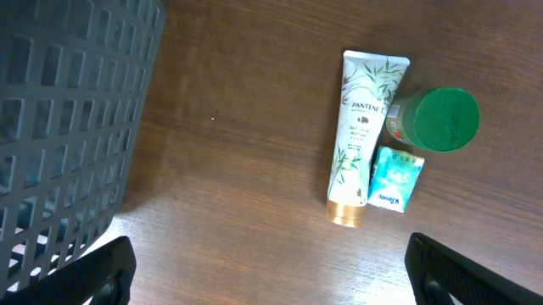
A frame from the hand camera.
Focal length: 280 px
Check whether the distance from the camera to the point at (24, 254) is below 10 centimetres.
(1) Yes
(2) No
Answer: (2)
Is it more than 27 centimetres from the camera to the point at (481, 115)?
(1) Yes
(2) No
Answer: (1)
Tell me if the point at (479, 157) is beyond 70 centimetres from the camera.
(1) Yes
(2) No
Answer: (2)
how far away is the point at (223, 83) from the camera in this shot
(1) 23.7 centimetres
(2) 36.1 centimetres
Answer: (2)
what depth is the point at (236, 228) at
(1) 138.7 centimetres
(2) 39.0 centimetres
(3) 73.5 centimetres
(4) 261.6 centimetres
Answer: (2)
